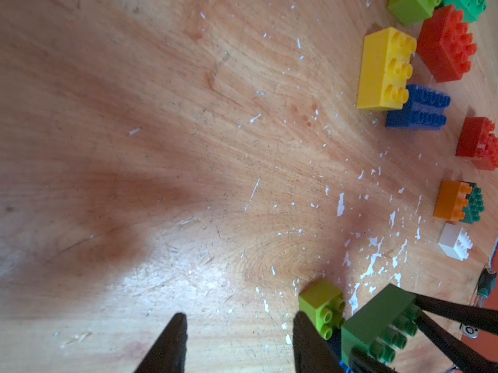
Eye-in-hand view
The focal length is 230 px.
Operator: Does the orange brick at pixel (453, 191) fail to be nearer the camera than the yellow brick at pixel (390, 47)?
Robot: yes
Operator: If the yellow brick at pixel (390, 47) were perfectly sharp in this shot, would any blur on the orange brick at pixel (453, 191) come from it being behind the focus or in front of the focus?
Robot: behind the focus
